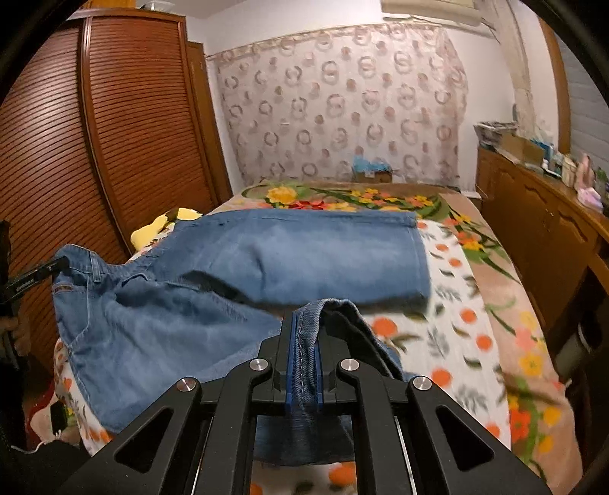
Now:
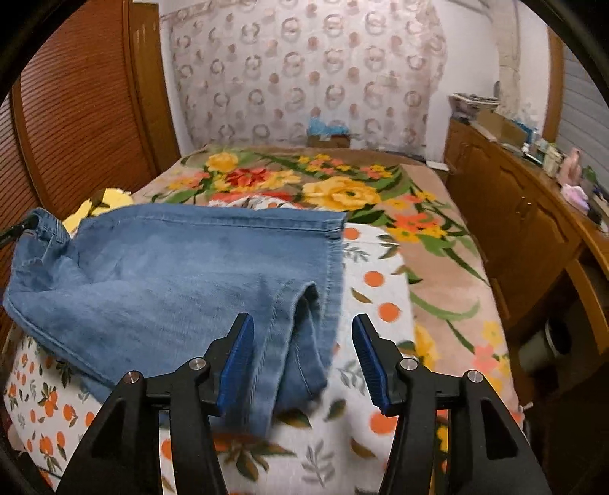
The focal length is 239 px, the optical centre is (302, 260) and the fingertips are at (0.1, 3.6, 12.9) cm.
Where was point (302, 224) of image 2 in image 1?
[390, 219]
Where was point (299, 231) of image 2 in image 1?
[390, 224]
